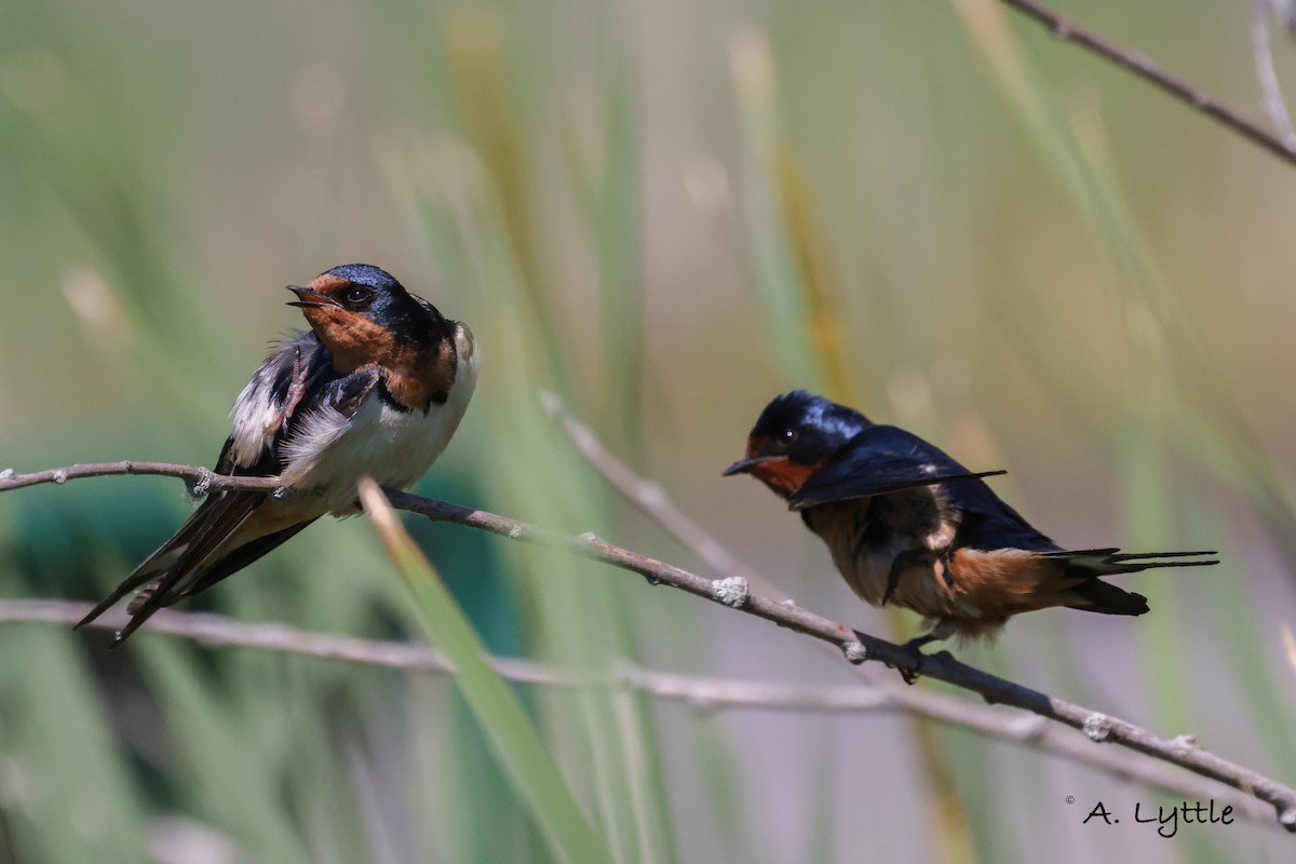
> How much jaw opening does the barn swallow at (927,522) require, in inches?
roughly 1.7 inches
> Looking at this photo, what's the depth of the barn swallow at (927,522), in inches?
roughly 24.4 inches
